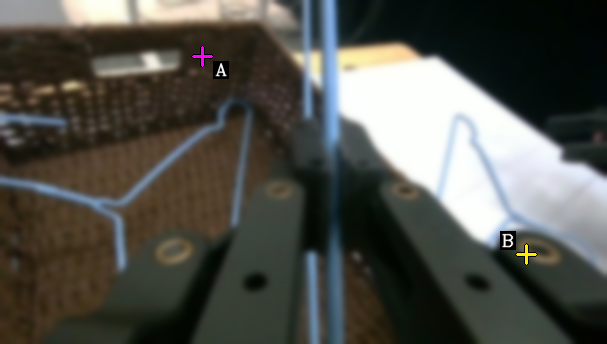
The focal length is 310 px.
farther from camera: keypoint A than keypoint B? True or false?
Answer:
True.
